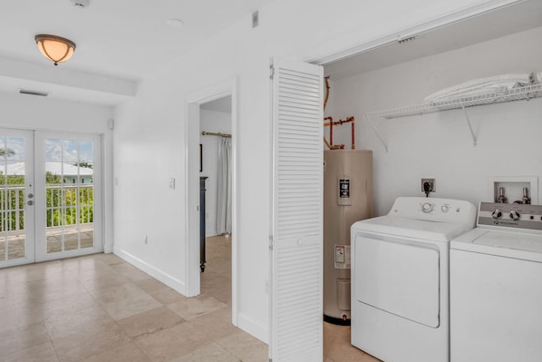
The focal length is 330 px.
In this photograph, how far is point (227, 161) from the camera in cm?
664

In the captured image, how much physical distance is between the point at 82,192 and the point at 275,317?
4.38m

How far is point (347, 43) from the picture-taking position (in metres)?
1.95

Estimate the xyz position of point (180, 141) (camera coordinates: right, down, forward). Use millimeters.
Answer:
(-959, -415, 3556)

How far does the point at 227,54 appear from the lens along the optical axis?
9.63ft

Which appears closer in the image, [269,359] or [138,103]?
[269,359]

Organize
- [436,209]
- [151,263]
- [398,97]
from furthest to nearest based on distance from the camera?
[151,263] > [398,97] > [436,209]

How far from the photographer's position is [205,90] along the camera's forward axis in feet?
10.4

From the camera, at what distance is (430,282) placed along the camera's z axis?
2.00 m

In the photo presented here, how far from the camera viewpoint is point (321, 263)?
7.35 ft

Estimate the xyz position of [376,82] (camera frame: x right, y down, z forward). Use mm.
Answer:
(1066, -997, 3317)

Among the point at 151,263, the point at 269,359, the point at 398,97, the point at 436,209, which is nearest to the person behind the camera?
the point at 269,359

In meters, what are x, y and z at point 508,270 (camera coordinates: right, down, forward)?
(1.25, 0.47, 1.72)

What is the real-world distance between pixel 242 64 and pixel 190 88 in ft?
2.91

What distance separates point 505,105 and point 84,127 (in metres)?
5.27

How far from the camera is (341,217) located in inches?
114

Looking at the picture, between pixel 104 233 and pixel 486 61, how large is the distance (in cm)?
548

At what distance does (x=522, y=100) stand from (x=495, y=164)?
0.50m

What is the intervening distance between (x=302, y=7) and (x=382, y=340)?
232cm

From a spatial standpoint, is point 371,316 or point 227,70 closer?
point 371,316

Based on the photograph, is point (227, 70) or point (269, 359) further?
point (227, 70)

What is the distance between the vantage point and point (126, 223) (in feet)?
16.0

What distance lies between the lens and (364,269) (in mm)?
2344
